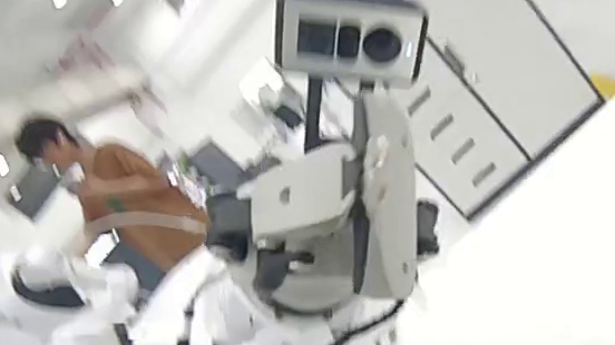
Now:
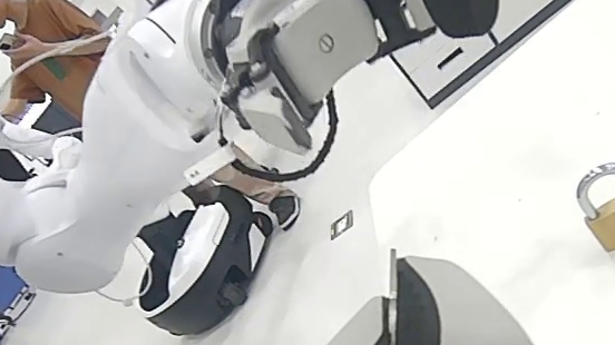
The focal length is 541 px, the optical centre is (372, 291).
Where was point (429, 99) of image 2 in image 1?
[466, 214]
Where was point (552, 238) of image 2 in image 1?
out of view
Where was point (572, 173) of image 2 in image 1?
[614, 297]
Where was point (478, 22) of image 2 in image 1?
moved
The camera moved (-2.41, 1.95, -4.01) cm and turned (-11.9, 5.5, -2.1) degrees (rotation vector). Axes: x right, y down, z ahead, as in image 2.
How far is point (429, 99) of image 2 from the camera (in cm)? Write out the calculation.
Match in image 1: (466, 214)
Lens distortion: small
Corrected for the turn = (466, 214) rotated by (11.9, -5.5, 2.1) degrees = (422, 99)
Parallax in x = 422 - 429 = -7 px, too small to triangulate
Estimated depth ≈ 213.3 cm
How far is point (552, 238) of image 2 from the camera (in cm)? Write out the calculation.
Match in image 1: out of view, so can't triangulate
Estimated depth ≈ 40.2 cm
